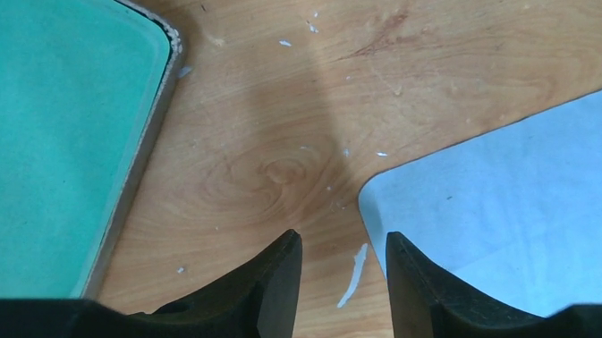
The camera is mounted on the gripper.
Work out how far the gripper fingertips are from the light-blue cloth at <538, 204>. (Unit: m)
approx 0.090 metres
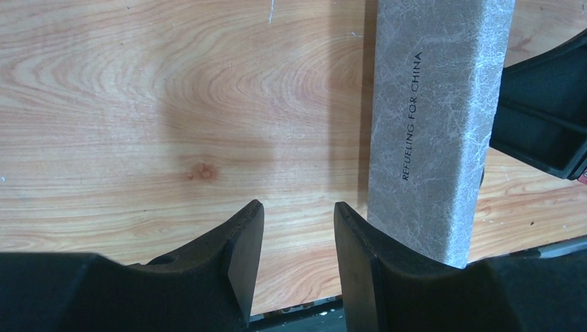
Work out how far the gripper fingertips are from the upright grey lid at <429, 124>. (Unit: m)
approx 0.077 metres
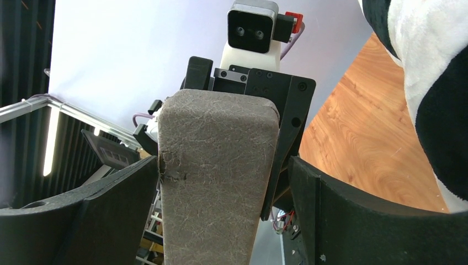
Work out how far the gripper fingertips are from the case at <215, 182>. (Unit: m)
approx 0.014 metres
